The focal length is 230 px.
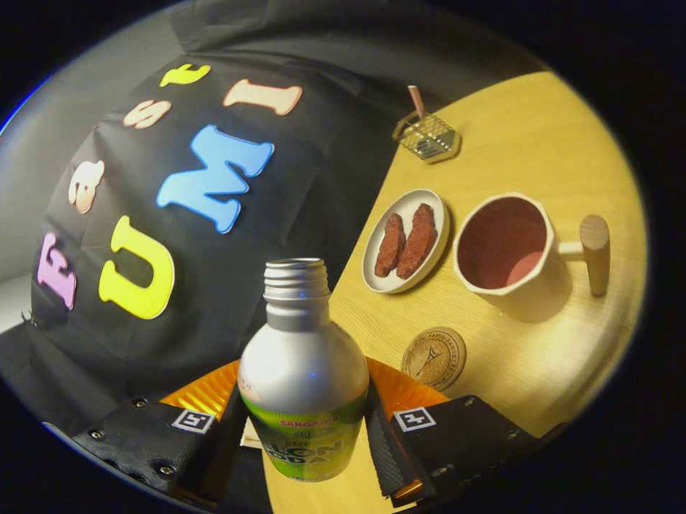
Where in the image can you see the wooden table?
[528, 143]

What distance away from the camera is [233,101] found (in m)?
0.559

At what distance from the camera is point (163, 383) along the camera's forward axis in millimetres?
508

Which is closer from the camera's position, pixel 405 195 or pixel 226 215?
pixel 405 195

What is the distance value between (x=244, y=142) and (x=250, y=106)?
17.9 cm

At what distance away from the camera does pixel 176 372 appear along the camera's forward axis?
0.526m

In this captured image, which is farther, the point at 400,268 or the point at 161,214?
the point at 161,214

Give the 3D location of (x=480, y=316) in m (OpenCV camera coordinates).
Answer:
(0.157, 0.073, 0.222)

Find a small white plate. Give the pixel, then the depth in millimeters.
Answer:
(408, 275), 352 millimeters

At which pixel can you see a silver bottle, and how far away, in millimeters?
[303, 371], 82 millimeters

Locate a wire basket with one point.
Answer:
(426, 135)

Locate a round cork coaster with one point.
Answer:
[434,358]

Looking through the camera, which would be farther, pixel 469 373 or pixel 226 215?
pixel 226 215

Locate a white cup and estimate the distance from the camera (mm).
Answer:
(506, 246), 173 mm

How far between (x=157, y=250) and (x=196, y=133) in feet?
1.465

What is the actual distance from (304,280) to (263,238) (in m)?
0.555

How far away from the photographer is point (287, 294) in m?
0.091

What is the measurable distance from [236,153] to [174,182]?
21.2cm

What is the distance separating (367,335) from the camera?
359mm

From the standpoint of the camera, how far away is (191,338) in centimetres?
54.8

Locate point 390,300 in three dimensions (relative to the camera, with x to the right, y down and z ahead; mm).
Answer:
(79, 79, 371)

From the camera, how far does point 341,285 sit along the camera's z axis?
533mm

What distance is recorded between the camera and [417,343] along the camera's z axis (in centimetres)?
26.6
